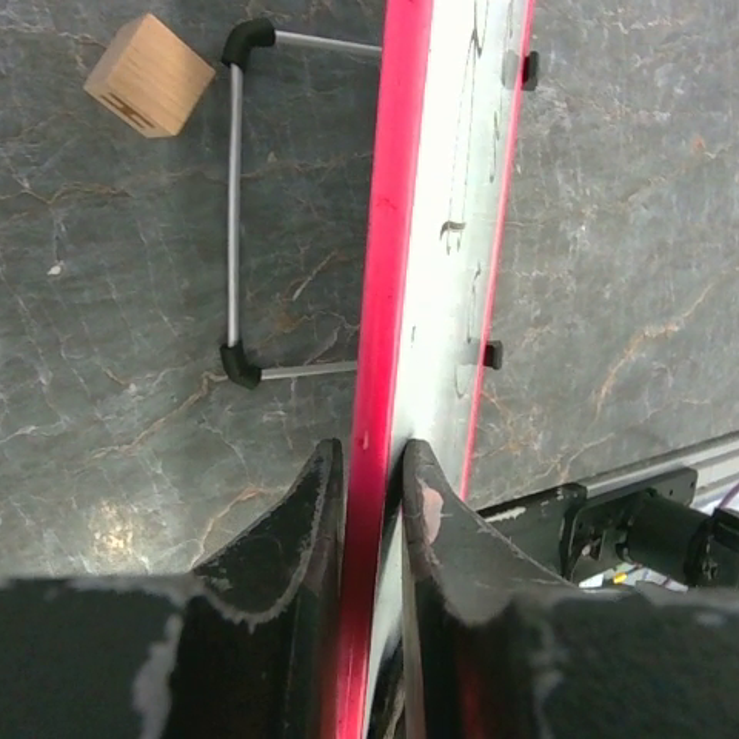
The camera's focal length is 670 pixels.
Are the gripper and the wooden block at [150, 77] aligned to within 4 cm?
No
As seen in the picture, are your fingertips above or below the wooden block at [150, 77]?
Below
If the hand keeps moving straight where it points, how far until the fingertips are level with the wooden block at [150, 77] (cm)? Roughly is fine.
15 cm
